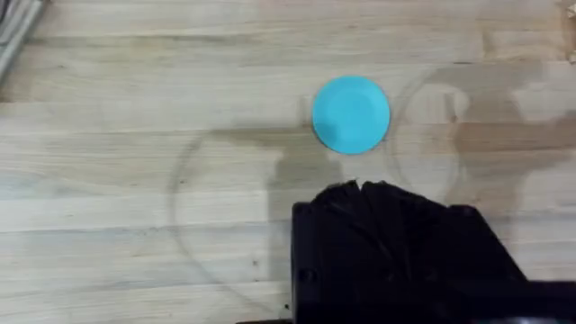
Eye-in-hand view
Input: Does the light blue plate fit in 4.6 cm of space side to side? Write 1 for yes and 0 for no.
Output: 0
